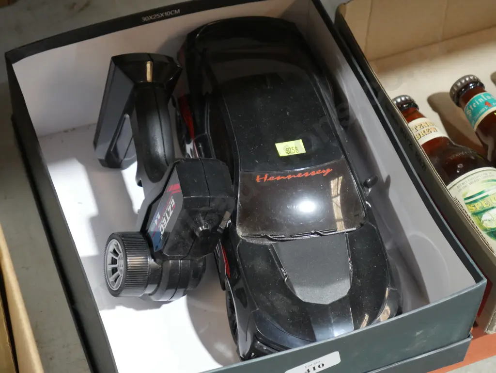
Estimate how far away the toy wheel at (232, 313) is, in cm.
83.9
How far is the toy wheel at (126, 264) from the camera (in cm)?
85.3
